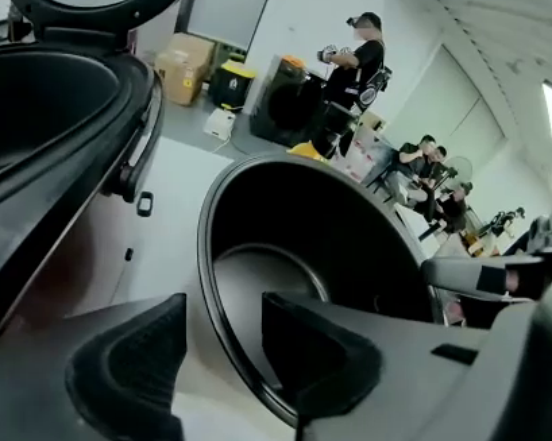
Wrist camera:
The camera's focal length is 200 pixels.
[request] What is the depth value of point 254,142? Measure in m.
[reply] 2.039 m
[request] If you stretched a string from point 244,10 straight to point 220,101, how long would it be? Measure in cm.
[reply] 128.1 cm
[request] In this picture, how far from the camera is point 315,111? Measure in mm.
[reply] 1668 mm
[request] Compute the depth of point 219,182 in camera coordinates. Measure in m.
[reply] 0.131 m
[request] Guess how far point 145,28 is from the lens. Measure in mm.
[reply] 1607 mm
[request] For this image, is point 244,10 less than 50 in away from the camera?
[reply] no
